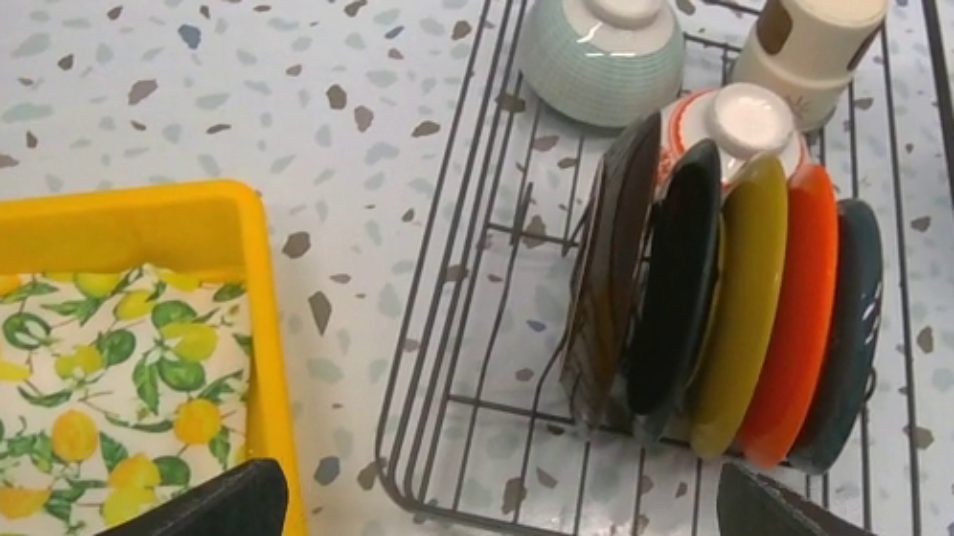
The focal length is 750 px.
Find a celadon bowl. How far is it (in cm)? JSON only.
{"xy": [600, 44], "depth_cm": 44.1}
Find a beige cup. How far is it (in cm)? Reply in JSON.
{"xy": [813, 20], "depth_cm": 42.5}
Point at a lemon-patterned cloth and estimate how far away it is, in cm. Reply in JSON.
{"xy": [69, 408], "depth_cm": 34.2}
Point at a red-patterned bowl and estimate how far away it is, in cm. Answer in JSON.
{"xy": [744, 115], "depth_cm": 41.5}
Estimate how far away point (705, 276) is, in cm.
29.5
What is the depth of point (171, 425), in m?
0.352
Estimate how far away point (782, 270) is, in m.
0.315
